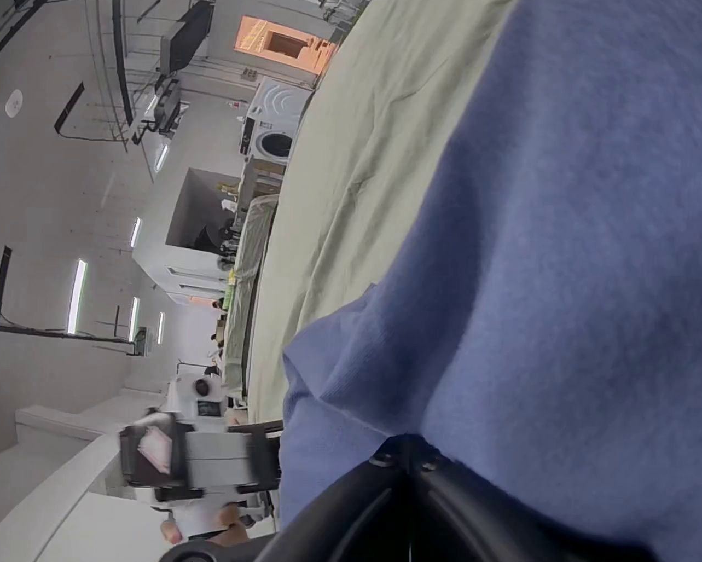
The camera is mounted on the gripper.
<question>For this image, determine the depth of pixel 289,122. [centimetres] Number only.</question>
<answer>260.4</answer>
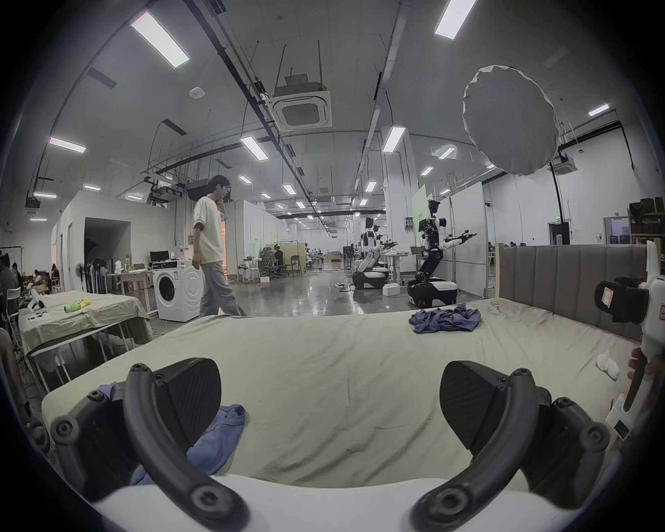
<question>For this image, determine the depth of pixel 409,207. [centimetres] Number only.</question>
<answer>599.5</answer>
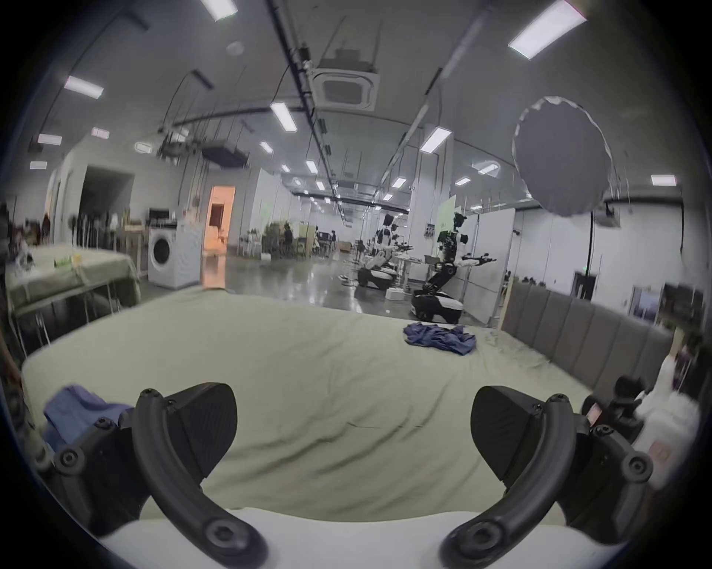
<question>For this image, determine the depth of pixel 372,323. [centimetres] Number only.</question>
<answer>100.4</answer>
